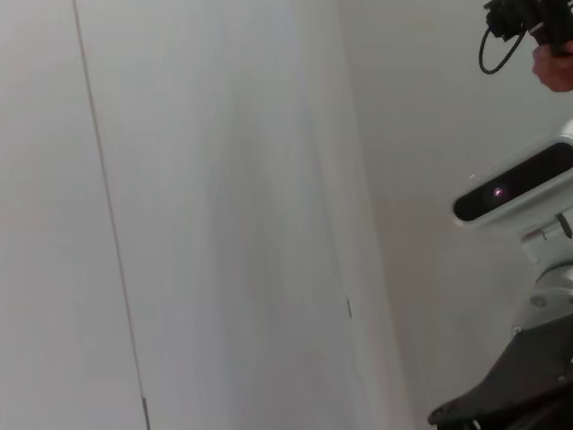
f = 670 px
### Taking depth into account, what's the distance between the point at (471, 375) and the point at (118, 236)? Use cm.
Roughly 122.6 cm in a straight line.

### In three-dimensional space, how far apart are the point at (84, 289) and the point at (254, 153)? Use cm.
Somewhere around 47.4 cm.

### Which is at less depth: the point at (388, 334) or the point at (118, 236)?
Should be the point at (118, 236).

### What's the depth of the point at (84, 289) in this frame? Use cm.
61.0 cm or so.

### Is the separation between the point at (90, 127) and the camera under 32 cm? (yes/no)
No.

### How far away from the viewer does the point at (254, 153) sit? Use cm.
Looks like 103.5 cm.

